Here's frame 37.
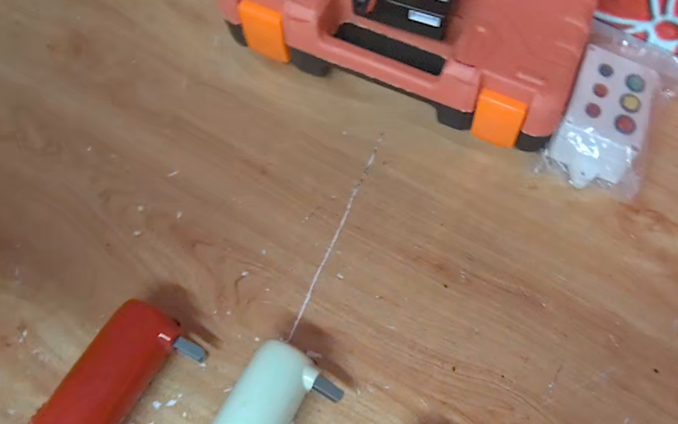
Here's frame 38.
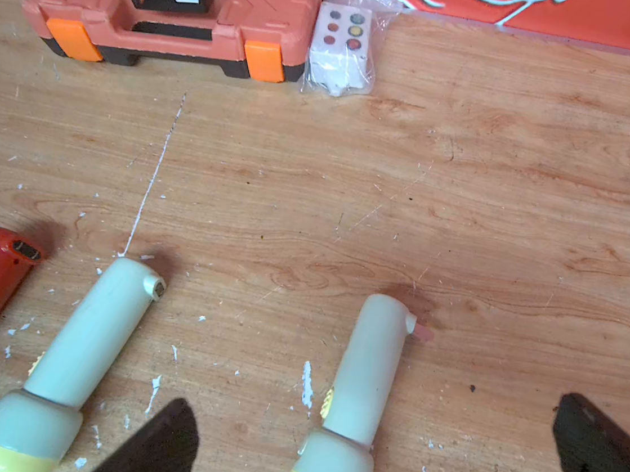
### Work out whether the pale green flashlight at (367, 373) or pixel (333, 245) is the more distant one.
pixel (333, 245)

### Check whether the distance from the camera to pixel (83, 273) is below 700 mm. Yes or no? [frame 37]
Yes.

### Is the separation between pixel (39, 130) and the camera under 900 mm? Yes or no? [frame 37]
Yes.

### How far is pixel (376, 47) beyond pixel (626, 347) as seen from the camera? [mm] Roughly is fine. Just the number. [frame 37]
89

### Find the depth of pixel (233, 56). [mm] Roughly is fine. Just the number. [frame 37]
448

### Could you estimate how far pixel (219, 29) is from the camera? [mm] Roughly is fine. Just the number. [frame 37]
464

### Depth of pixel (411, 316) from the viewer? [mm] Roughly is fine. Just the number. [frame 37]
325

